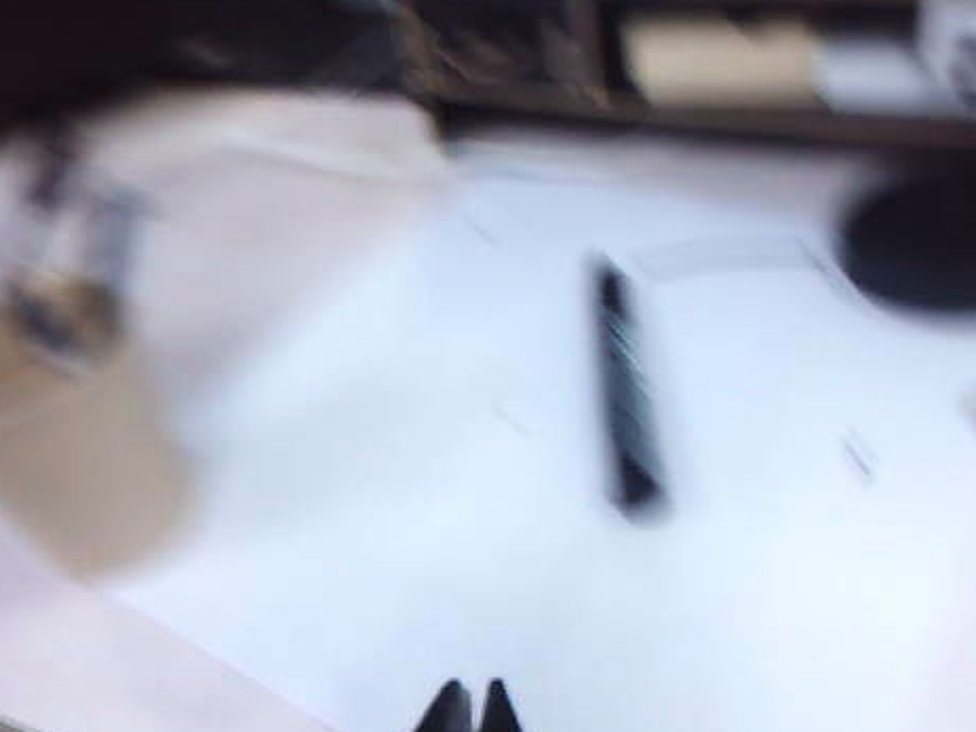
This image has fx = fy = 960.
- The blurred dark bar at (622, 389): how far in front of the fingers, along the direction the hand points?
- 22.9 cm
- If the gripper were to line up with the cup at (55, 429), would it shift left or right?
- left
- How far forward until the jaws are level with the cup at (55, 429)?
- 16.0 cm
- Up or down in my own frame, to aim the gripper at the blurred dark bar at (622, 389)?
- down
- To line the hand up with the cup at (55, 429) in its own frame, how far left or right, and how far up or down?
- 14.6 cm to the left, 9.4 cm down
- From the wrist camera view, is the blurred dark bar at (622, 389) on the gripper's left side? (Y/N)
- N
